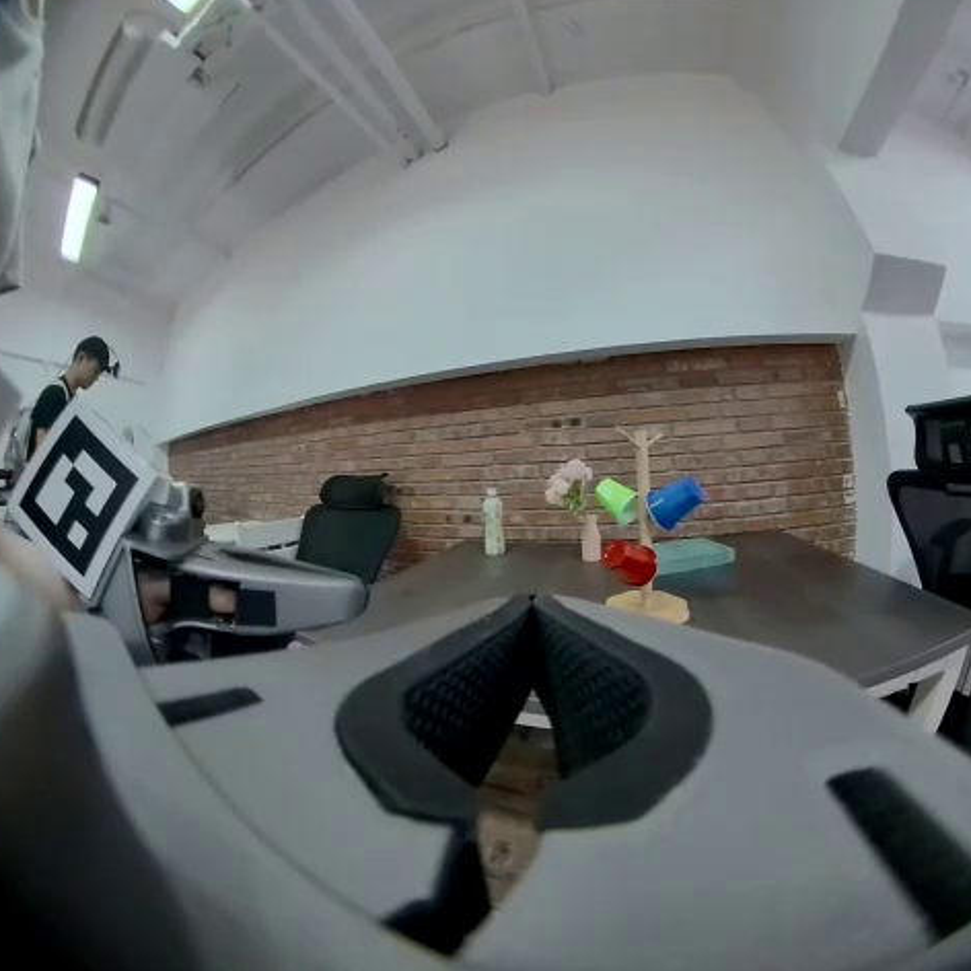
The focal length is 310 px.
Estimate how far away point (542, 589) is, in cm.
68.1
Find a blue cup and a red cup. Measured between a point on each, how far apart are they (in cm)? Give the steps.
Blue cup: at (673, 505), depth ≈ 46.8 cm
Red cup: at (632, 560), depth ≈ 46.2 cm
Difference in the image plane ≈ 11.1 cm
Depth difference = 46.8 - 46.2 = 0.6 cm
Distance = √(difference in the image plane² + depth difference²) = √(11.1² + 0.6²) = 11.1 cm
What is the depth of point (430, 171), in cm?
129.3
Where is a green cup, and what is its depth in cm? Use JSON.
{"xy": [618, 498], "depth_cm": 55.9}
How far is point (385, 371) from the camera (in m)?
1.244
